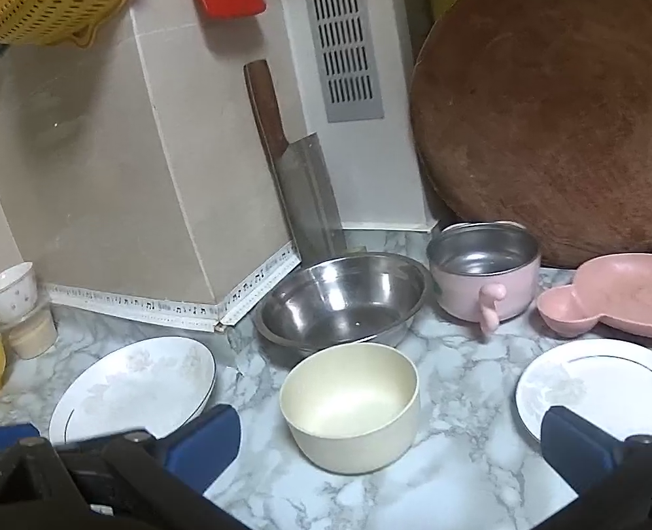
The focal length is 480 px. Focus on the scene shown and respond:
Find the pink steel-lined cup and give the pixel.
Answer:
[484, 276]

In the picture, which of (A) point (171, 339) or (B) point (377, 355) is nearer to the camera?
(B) point (377, 355)

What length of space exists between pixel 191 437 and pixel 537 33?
48.9 cm

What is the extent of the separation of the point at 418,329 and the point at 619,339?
8.46 inches

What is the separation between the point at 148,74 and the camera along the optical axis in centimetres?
40.3

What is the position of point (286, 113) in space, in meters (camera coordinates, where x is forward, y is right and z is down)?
(0.583, -0.053, -0.187)

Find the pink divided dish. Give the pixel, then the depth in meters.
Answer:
(644, 300), 0.449 meters

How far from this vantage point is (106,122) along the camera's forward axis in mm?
453

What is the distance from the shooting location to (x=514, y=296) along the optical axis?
1.493 ft

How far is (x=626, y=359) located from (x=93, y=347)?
26.47 inches

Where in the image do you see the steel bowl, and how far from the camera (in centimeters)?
(343, 300), 56.7 centimeters

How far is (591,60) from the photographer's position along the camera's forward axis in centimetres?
41.5

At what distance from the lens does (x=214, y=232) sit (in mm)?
498

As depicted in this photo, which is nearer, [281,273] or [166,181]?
[166,181]

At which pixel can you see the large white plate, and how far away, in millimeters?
(135, 388), 528 millimeters

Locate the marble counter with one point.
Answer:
(469,478)

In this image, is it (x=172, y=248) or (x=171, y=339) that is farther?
(x=171, y=339)

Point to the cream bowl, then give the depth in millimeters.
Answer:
(349, 406), 421 millimeters

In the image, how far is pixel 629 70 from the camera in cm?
39.9

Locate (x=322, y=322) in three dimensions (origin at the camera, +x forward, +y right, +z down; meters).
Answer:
(0.559, -0.005, 0.065)

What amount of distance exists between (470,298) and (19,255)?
732mm

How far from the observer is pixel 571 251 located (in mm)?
535

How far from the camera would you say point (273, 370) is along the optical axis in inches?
19.95
